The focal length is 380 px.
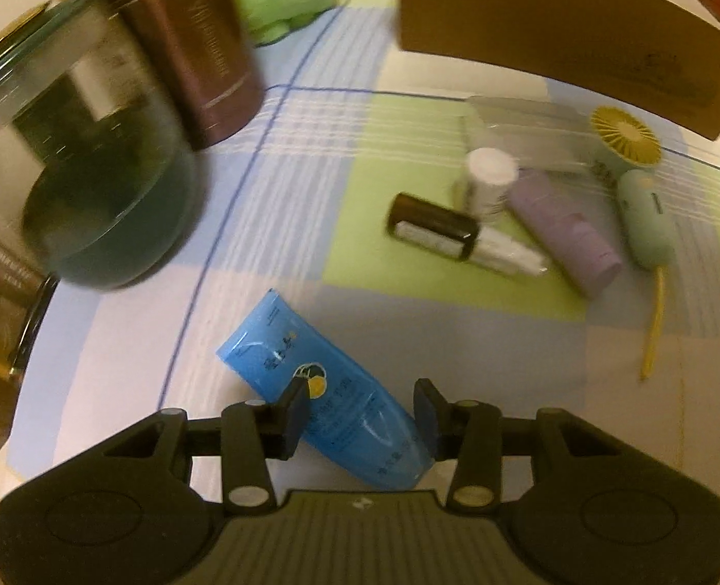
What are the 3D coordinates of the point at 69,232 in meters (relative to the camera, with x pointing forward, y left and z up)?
(0.148, 0.144, 0.030)

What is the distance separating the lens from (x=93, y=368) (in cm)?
19.3

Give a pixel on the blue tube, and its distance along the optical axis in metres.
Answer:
[321,389], 0.148 metres

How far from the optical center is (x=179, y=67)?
199mm

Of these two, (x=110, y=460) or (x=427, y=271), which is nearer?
(x=110, y=460)

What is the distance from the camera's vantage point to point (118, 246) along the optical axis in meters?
0.17

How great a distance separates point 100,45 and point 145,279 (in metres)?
0.15

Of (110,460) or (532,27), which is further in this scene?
(532,27)

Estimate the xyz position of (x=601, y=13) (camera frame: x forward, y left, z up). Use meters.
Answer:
(0.193, -0.187, 0.218)

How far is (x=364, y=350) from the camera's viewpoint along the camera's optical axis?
0.618ft

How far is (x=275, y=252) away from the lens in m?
0.22

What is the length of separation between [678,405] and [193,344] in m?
0.28

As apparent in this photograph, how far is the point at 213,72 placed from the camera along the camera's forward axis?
216mm

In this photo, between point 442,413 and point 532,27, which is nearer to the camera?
point 442,413

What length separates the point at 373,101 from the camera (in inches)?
10.66

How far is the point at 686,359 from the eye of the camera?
16.6cm

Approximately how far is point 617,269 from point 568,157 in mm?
87

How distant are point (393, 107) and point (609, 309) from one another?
20.6cm

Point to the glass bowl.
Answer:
(100, 189)
